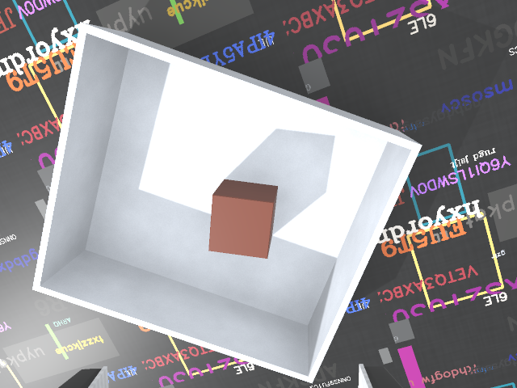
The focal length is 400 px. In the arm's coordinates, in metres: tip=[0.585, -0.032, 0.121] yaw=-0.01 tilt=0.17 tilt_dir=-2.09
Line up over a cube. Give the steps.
Cube: pixel (242, 218)
Going straight down, the gripper lands at: (277, 191)
Offset right in the image ≈ -0.019 m
Offset up in the image ≈ -0.007 m
Image right, in the arm's axes = (cos(yaw), sin(yaw)) = (cos(-0.01), sin(-0.01)) = (1.000, -0.010)
Image up, in the arm's axes = (-sin(yaw), cos(yaw)) = (0.010, 1.000)
Move = offset right × image right + offset up × image up = -0.019 × (1.000, -0.010) + (-0.007) × (0.010, 1.000) = (-0.019, -0.007) m
New position = tip + move = (0.585, -0.032) + (-0.019, -0.007) = (0.566, -0.039) m
Distance to move = √((-0.019)² + (-0.007)²) = 0.02025 m
Lined up to begin with (within 0.02 m)? 0.02025 ≥ 0.02, so no
